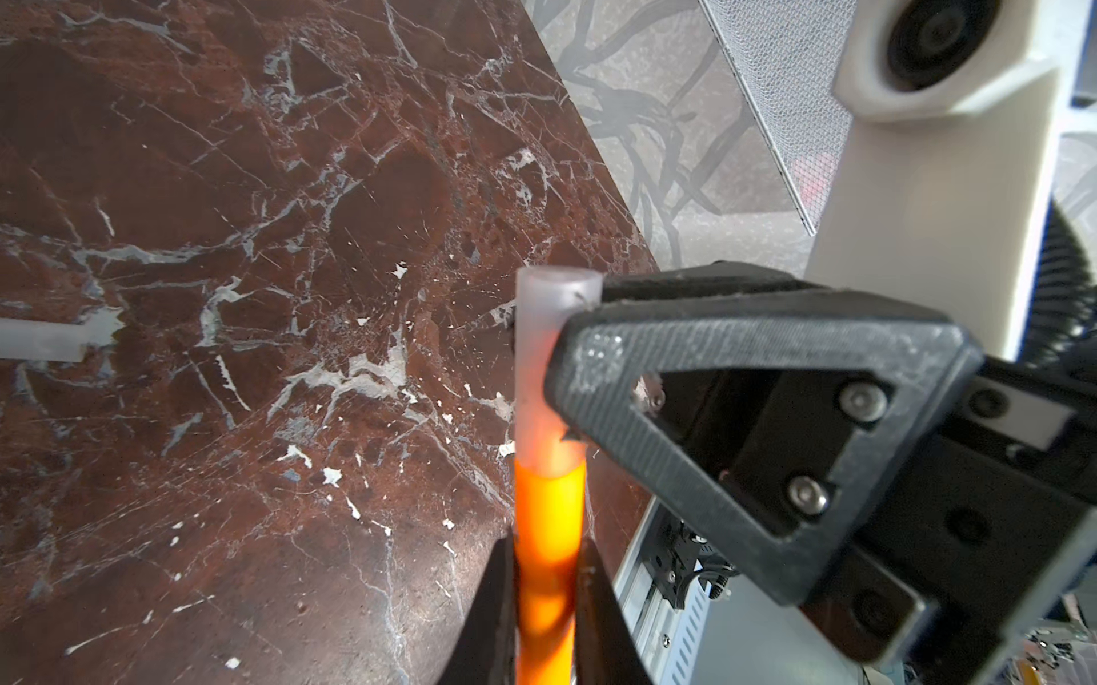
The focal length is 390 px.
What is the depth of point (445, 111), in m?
0.382
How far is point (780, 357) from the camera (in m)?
0.070
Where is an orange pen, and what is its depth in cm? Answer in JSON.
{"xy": [557, 291], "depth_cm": 6.4}
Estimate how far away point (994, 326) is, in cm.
8.8
